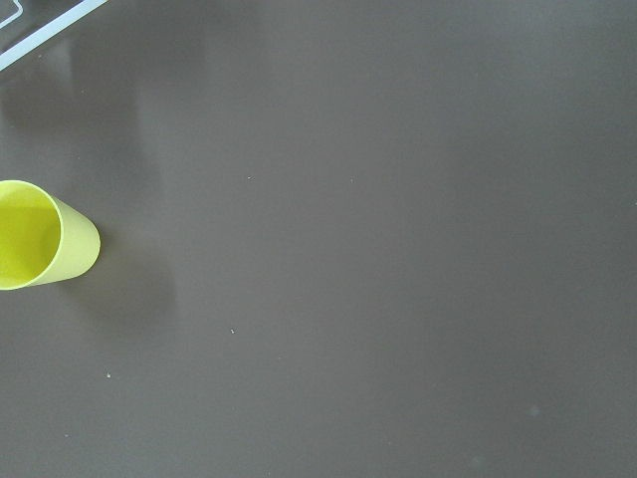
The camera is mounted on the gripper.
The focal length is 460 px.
dist the point at (242,165) to the point at (635,412), in centimetres? A rough figure will do.
I'd say 39 cm.
Camera distance of the point at (70,133), in centimetres? A rough figure will do.
The depth is 40 cm.
Estimate how far the point at (528,309) lies from the point at (70,133) in the physical scene. Give it in centimetres. A rough figure will do.
Just about 42 cm.
Depth estimate for the point at (635,412), please. Give it in centimetres. A rough figure will do.
39 cm.
